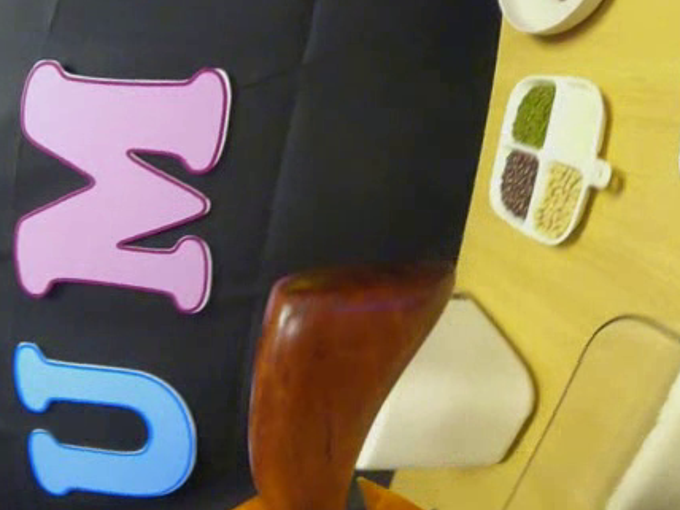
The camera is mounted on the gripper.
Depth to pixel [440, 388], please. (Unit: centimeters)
41.2 cm
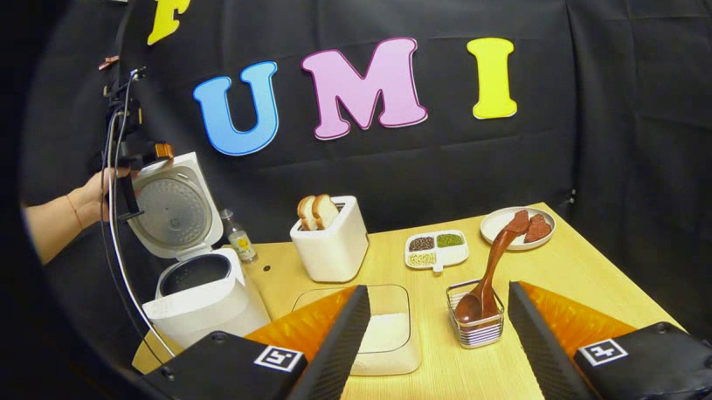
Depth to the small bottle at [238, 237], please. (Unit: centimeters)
82.3 cm
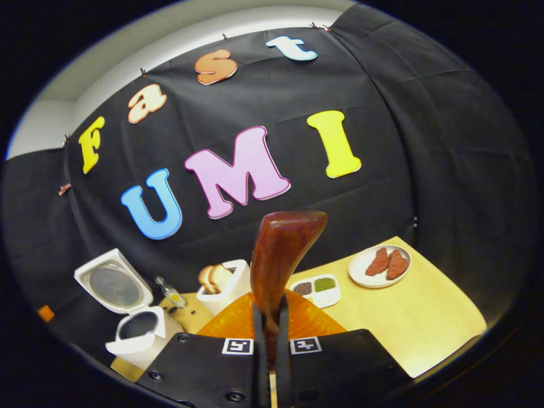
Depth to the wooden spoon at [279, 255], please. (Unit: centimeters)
8.2 cm
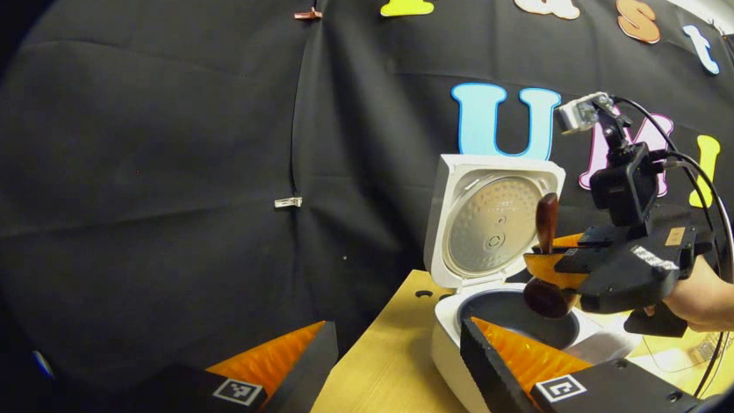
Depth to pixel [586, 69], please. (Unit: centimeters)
57.1 cm
